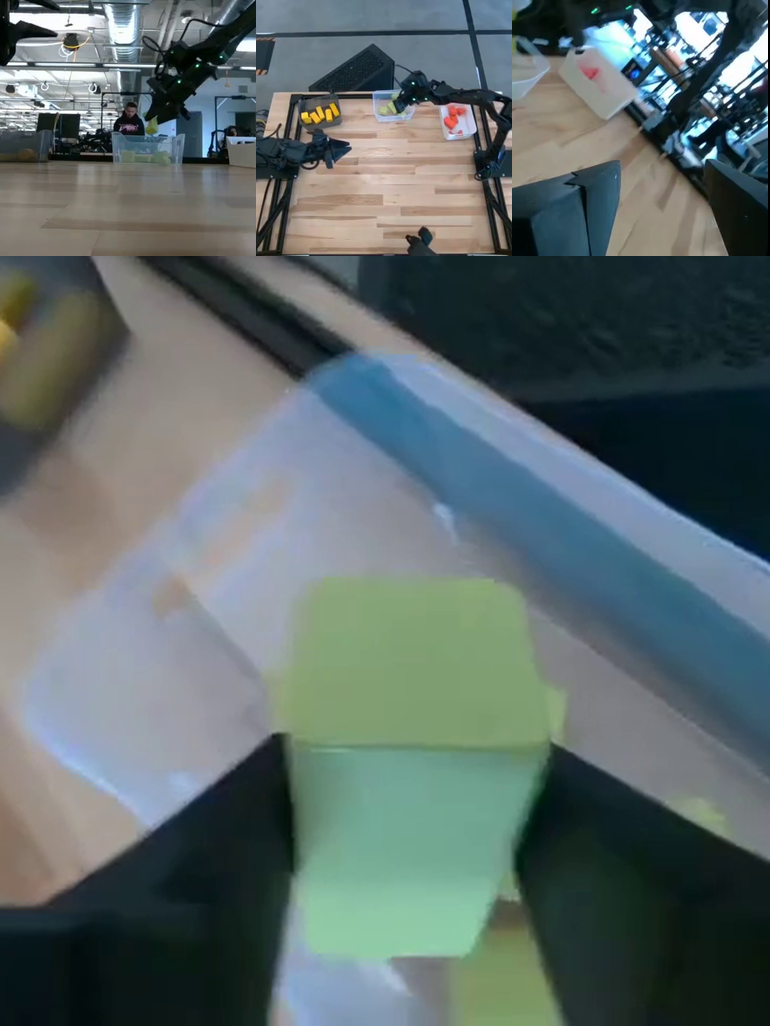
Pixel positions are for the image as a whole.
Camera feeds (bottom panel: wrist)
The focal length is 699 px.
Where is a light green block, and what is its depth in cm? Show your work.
Pixel: (411, 763)
Edges: (290, 768), (546, 768)
Size in the image = 546 - 290 = 256 px
Actual size ≈ 3.1 cm
Depth = focal length × actual size / size in the image = 699 × 3.1 / 256 = 8.5 cm
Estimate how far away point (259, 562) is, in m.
0.28
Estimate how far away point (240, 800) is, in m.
0.08
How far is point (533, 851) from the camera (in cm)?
9.0
